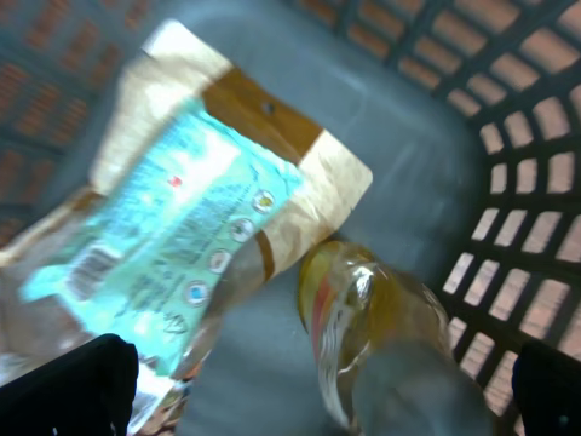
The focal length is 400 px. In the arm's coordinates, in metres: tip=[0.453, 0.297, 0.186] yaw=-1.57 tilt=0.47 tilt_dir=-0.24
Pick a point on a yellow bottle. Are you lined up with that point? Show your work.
Yellow bottle: pixel (397, 389)
Spot straight below the gripper: (287, 271)
Gap right in the picture ≈ 0.019 m
Gap up in the picture ≈ -0.006 m
Picture right, in the arm's axes = (cos(yaw), sin(yaw)) = (cos(-1.57), sin(-1.57)) = (0.001, -1.000)
Picture up, in the arm's axes = (-sin(yaw), cos(yaw)) = (1.000, 0.001)
Move = gap right · picture right + gap up · picture up = 0.019 · (0.001, -1.000) + (-0.006) · (1.000, 0.001) = (-0.006, -0.019) m
Goal = tip + move = (0.453, 0.297) + (-0.006, -0.019) = (0.447, 0.278) m
Length of the move = √((-0.006)² + (-0.019)²) = 0.01992 m
Lined up (within 0.02 m)? 0.01992 < 0.02, so yes
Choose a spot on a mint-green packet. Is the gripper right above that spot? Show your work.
Mint-green packet: pixel (131, 276)
Spot straight below the gripper: (287, 271)
Gap right in the picture ≈ -0.077 m
Gap up in the picture ≈ 0.005 m
Picture right, in the arm's axes = (cos(yaw), sin(yaw)) = (cos(-1.57), sin(-1.57)) = (0.001, -1.000)
Picture up, in the arm's axes = (-sin(yaw), cos(yaw)) = (1.000, 0.001)
Move = gap right · picture right + gap up · picture up = -0.077 · (0.001, -1.000) + 0.005 · (1.000, 0.001) = (0.005, 0.077) m
Goal = tip + move = (0.453, 0.297) + (0.005, 0.077) = (0.458, 0.374) m
Length of the move = √(0.005² + 0.077²) = 0.077 m
Lined up (within 0.02 m)? 0.077 ≥ 0.02, so no
